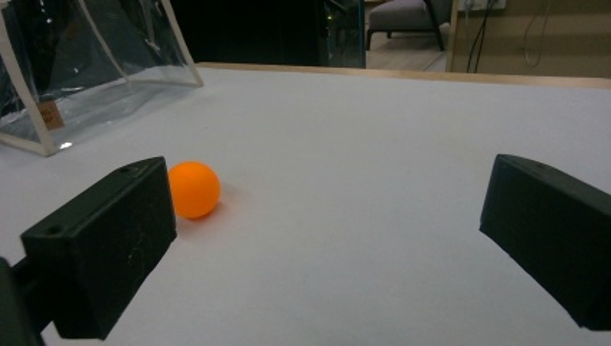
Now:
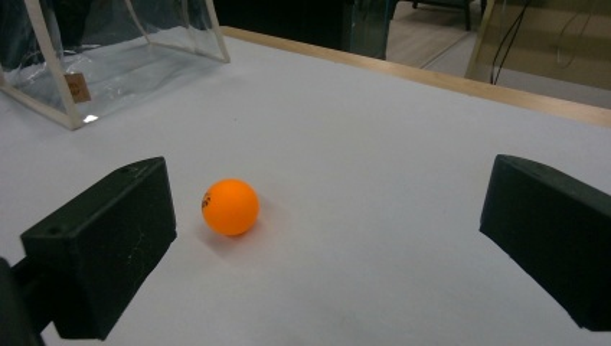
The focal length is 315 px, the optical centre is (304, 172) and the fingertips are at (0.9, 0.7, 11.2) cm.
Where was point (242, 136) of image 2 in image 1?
[213, 140]
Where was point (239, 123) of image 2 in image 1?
[211, 130]
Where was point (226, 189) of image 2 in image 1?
[185, 170]
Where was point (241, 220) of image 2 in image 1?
[200, 201]
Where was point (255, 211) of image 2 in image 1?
[217, 193]
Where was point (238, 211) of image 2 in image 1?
[196, 191]
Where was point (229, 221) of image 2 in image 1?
[188, 200]
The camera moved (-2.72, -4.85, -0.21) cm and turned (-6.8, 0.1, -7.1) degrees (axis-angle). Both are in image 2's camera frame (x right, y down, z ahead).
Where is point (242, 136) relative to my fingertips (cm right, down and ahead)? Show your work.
Same point in image 1: (213, 140)
Lens distortion: small
Corrected for the turn = (213, 140) rotated by (6.8, -0.1, 7.1) degrees = (218, 90)
Shift in y = 90 - 136 = -46 px
Pixels from centre = 90 - 172 = -82 px
Depth = (focal length × move down - pixels from centre × move ahead) / shift = (315 × (-4.85) - (-82) × (-0.21)) / (-46) = (-1527.75 - 17.22) / (-46) = -1544.97 / (-46) = 33.6 cm
Right of the camera = (x - centre x) × depth / focal length = (242 - 304) × 33.6 / 315 = -6.6 cm
Down from the camera = (y - centre y) × depth / focal length = (136 - 172) × 33.6 / 315 = -3.8 cm
From the fingertips = (right, down, depth) - fingertips = (-6.6, -3.8, 33.6) - (0.9, 0.7, 11.2) = (-7.5, -4.5, 22.4) cm
Would the fingertips close on that exact spot? no
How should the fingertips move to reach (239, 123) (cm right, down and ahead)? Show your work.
Same point in image 1: (211, 130)
Lens distortion: small
Corrected for the turn = (211, 130) rotated by (6.8, -0.1, 7.1) degrees = (216, 80)
Shift in y = 80 - 123 = -43 px
Pixels from centre = 80 - 172 = -92 px
Depth = (focal length × move down - pixels from centre × move ahead) / shift = (315 × (-4.85) - (-92) × (-0.21)) / (-43) = (-1527.75 - 19.32) / (-43) = -1547.07 / (-43) = 36.0 cm
Right of the camera = (x - centre x) × depth / focal length = (239 - 304) × 36.0 / 315 = -7.4 cm
Down from the camera = (y - centre y) × depth / focal length = (123 - 172) × 36.0 / 315 = -5.6 cm
From the fingertips = (right, down, depth) - fingertips = (-7.4, -5.6, 36.0) - (0.9, 0.7, 11.2) = (-8.3, -6.3, 24.8) cm
Would the fingertips close on that exact spot? no
